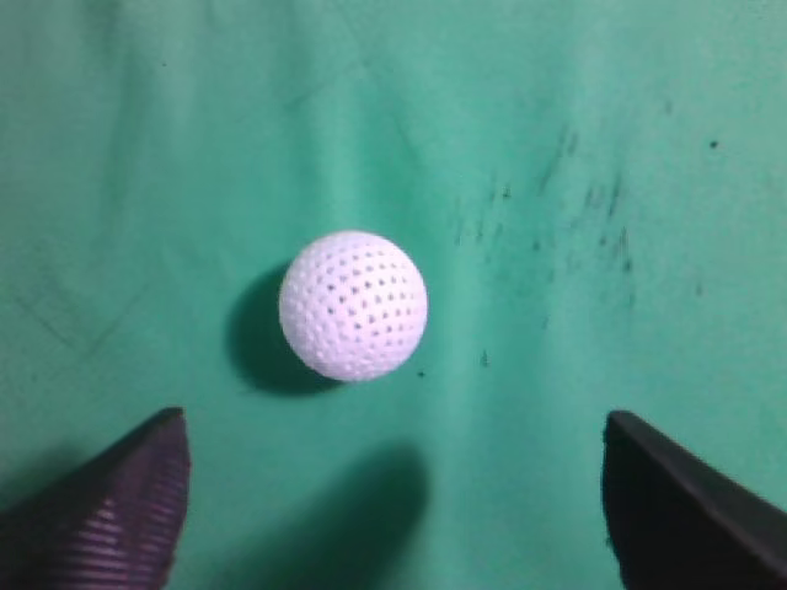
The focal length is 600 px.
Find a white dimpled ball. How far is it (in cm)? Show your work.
Position in the image: (353, 304)
Edges: (353, 231), (353, 380)
Apparent span = 380 − 231 = 149 px
Actual span ≈ 4.0 cm
Distance from the camera = focal length × actual span ÷ apparent span = 600 × 4.0 ÷ 149 = 16.1 cm
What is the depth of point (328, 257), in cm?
15.8
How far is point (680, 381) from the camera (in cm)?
18.7
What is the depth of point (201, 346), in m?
0.192
